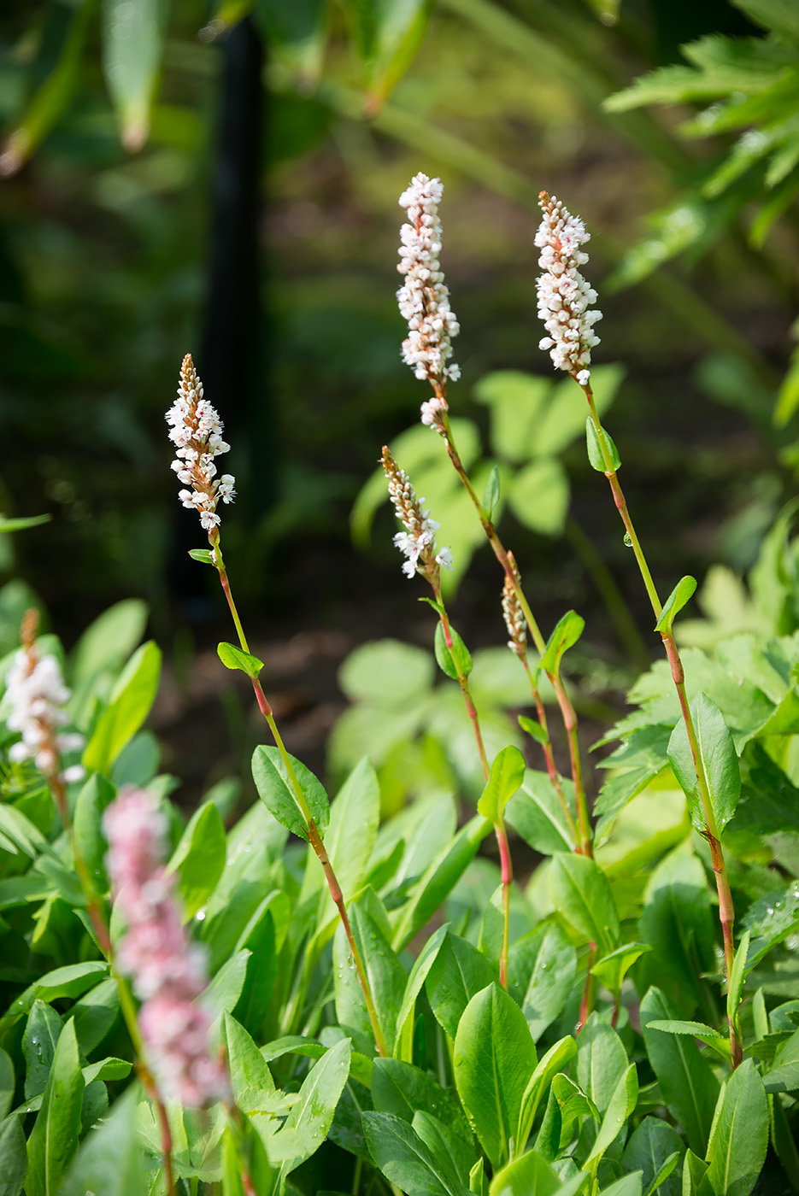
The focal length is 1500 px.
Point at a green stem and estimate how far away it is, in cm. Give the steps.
Location: (687, 719)
Opposite edges: (586, 384), (739, 1058)
Size in the image = sqrt((739 - 586)^2 + (1058 - 384)^2) = 691 px
True size: about 16.6 cm
Depth = focal length * true size / size in the image = 1500 * 16.6 / 691 = 36.0 cm
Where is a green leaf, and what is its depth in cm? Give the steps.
Location: (494, 1069)
Opposite edges: (491, 983), (494, 1168)
Size in the image = sqrt((494 - 491)^2 + (1168 - 983)^2) = 185 px
True size: about 4.5 cm
Depth = focal length * true size / size in the image = 1500 * 4.5 / 185 = 36.5 cm
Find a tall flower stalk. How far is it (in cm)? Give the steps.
Location: (572, 359)
Opposite edges: (542, 191), (739, 1058)
Size in the image = sqrt((739 - 542)^2 + (1058 - 191)^2) = 889 px
True size: about 20.1 cm
Depth = focal length * true size / size in the image = 1500 * 20.1 / 889 = 33.9 cm
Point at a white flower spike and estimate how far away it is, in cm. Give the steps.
Location: (425, 295)
Opposite edges: (416, 175), (437, 428)
Size in the image = sqrt((437 - 416)^2 + (428 - 175)^2) = 254 px
True size: about 6.0 cm
Depth = focal length * true size / size in the image = 1500 * 6.0 / 254 = 35.4 cm
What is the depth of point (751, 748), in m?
0.412
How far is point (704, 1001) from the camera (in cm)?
42.2
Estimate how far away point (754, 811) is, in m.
0.405
